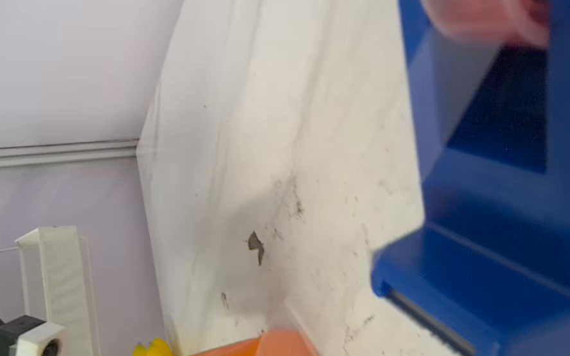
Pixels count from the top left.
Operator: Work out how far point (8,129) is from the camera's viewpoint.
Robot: I'd say 28.3 in.
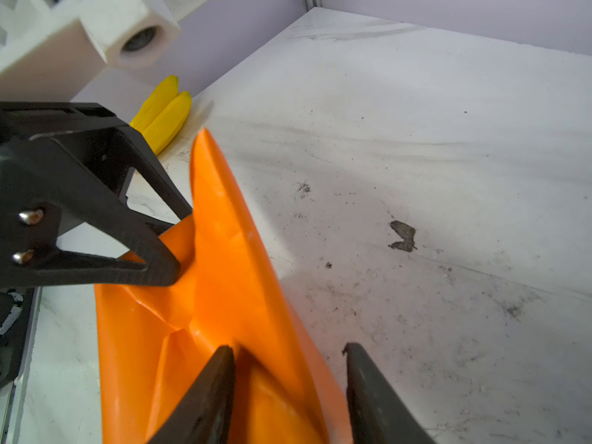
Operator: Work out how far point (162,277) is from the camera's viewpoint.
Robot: I'd say 4.9 in.
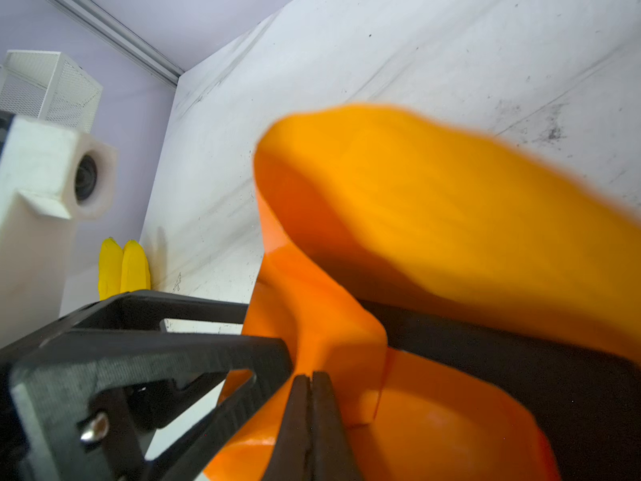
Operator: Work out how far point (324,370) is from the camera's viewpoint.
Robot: I'd say 4.0 in.
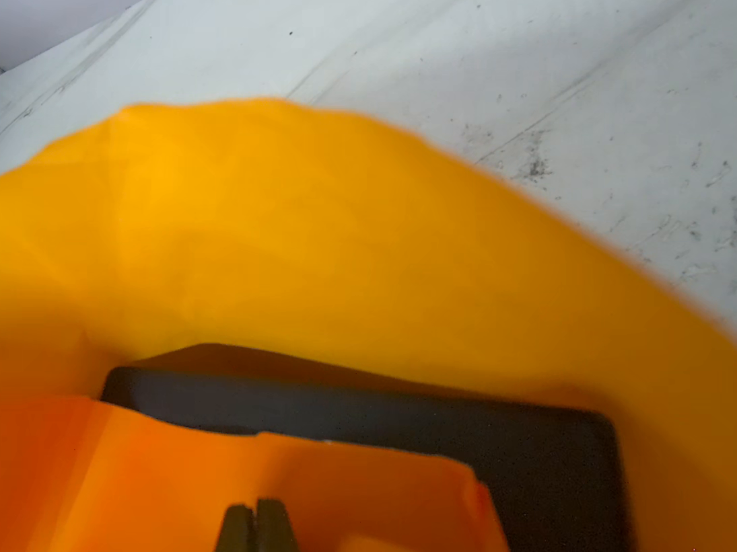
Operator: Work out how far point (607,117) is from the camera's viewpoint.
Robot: I'd say 9.6 in.
